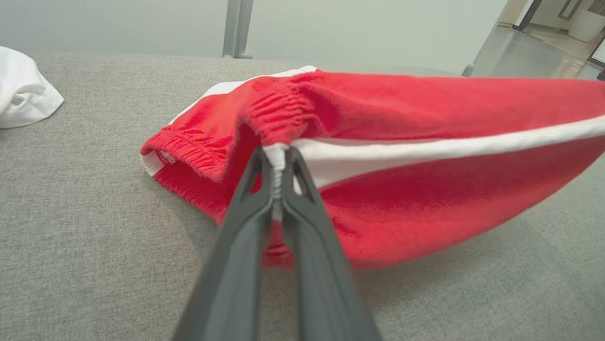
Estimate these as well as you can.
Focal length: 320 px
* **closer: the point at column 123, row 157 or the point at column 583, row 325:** the point at column 123, row 157
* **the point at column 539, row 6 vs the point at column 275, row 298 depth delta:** 3.456 m
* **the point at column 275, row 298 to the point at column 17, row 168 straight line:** 0.195 m
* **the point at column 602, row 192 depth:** 0.411 m
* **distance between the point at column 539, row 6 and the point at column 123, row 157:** 4.847 m
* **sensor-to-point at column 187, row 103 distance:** 0.301 m
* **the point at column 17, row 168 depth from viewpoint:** 0.192 m
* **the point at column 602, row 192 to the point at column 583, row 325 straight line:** 0.231 m
